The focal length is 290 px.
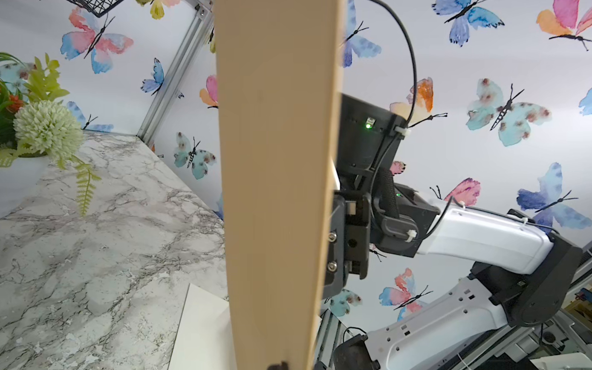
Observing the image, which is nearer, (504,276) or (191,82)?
(504,276)

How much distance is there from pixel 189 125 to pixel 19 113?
1.843ft

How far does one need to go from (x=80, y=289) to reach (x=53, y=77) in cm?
27.0

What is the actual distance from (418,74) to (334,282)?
0.646 metres

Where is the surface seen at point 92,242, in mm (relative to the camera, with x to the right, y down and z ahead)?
(-336, 90, 450)

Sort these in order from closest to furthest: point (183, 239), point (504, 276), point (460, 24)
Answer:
point (504, 276) → point (183, 239) → point (460, 24)

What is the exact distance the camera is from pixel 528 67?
2.097 ft

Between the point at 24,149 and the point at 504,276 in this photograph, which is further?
the point at 504,276

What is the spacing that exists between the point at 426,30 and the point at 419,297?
0.598m

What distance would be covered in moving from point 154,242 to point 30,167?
0.243 meters

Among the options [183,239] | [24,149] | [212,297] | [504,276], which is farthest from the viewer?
[183,239]

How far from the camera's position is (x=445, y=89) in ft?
2.250

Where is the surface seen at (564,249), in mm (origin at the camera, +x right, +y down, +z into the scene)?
(323, 74, 354)

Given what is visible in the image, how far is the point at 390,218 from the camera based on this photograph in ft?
0.903

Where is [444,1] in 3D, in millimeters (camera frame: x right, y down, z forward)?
(318, -366, 674)

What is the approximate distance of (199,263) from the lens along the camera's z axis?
1.940 ft

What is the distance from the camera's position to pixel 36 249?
380 millimetres

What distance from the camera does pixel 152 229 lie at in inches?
22.53

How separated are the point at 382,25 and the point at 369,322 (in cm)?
70.8

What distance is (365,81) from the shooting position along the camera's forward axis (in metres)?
0.734

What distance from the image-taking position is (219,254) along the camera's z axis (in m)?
0.668

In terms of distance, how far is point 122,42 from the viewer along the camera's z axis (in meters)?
0.674

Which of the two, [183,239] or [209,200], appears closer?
[183,239]
